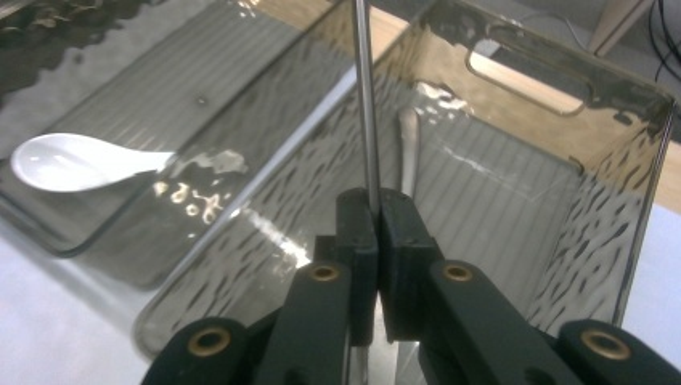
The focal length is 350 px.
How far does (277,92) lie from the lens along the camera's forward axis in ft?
0.690

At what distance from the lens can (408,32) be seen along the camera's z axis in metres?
0.223

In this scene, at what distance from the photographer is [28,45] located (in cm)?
21.8

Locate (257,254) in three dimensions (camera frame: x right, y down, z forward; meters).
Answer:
(-0.045, 0.034, 0.193)

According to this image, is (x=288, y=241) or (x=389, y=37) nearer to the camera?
(x=288, y=241)

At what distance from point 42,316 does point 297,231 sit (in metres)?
0.151

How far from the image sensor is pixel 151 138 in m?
0.253

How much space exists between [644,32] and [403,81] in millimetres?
1704

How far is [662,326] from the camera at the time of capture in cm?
21.7

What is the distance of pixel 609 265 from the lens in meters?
0.162

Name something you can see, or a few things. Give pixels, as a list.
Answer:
- metal fork [365,97]

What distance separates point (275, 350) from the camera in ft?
0.165

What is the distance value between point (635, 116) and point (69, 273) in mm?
365

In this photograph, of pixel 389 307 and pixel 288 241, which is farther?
pixel 288 241

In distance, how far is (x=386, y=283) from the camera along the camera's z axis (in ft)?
0.264

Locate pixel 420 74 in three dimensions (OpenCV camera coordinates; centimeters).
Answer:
(6.6, -9.8, 28.8)

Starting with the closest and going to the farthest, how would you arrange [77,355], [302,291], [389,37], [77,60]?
[302,291]
[77,355]
[77,60]
[389,37]

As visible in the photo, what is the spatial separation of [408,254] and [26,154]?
250 mm
